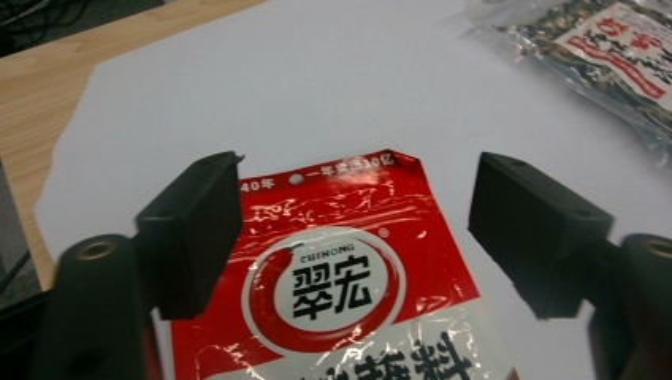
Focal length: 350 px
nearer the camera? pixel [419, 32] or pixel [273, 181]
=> pixel [273, 181]
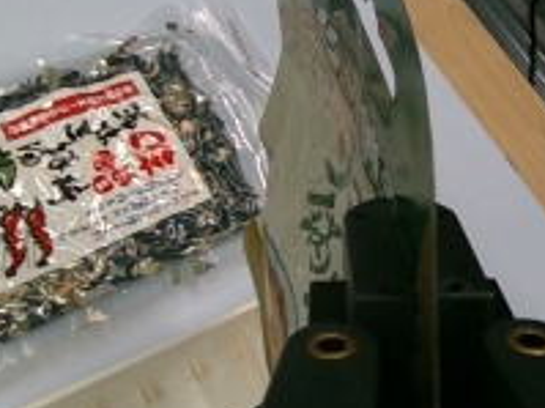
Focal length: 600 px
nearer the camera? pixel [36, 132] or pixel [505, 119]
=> pixel [36, 132]
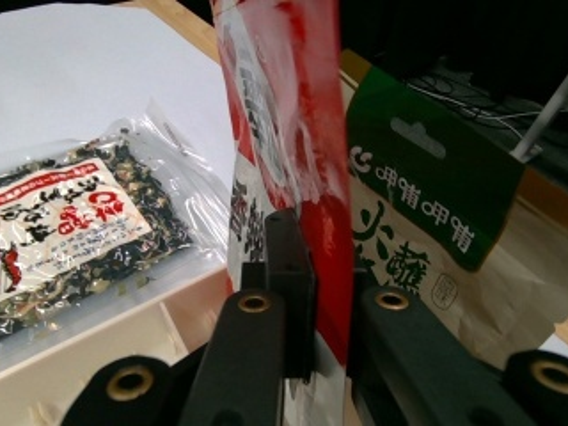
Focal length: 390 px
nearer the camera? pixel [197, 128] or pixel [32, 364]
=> pixel [32, 364]
